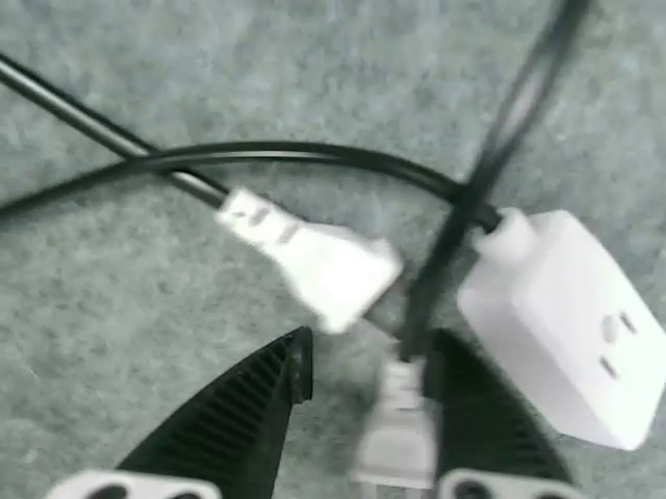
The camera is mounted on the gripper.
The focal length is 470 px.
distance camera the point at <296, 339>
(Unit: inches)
4.4
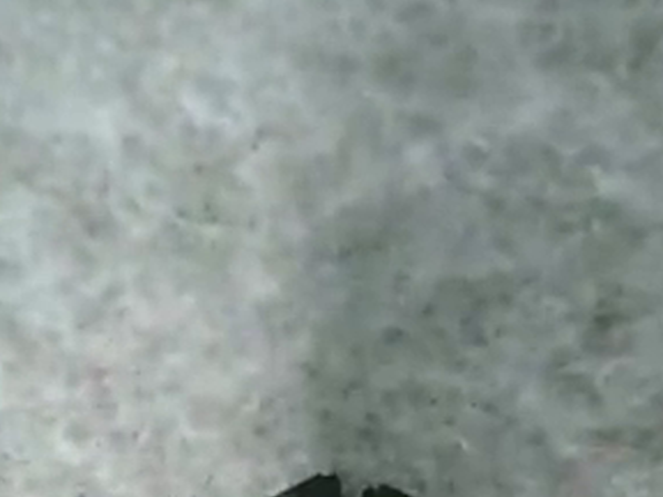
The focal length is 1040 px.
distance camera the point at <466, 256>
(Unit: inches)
4.1
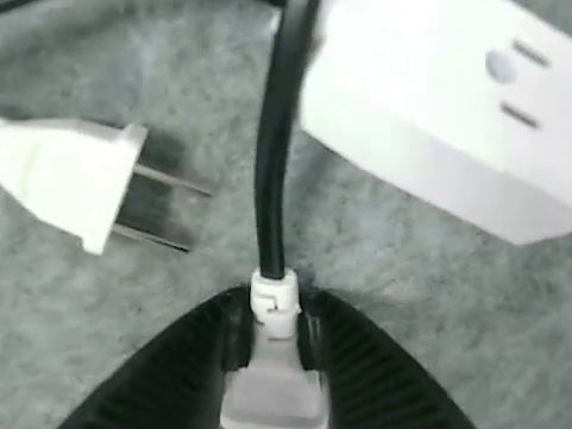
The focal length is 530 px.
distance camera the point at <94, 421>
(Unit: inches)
3.1
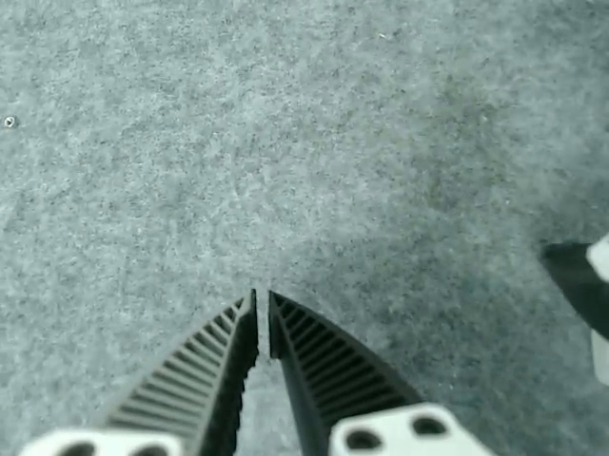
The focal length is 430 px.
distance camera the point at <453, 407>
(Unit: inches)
6.0
